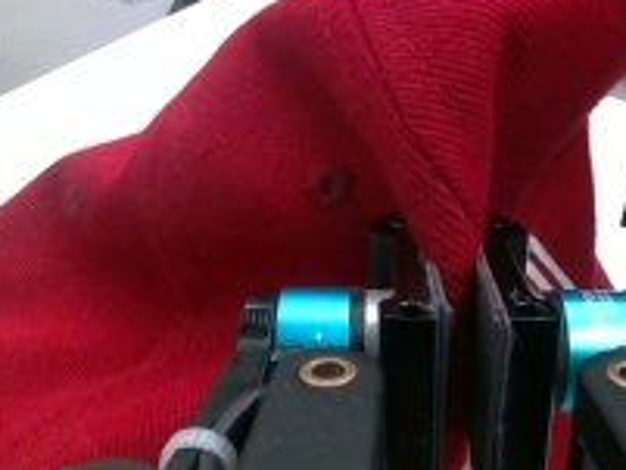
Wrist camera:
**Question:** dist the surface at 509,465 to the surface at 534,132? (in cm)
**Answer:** 5.0

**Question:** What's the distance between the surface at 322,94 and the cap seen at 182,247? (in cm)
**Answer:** 3.6

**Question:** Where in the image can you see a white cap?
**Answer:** Can't see any white cap.

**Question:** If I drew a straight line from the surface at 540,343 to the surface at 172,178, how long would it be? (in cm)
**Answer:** 6.3

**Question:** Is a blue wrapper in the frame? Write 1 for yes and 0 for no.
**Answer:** 0

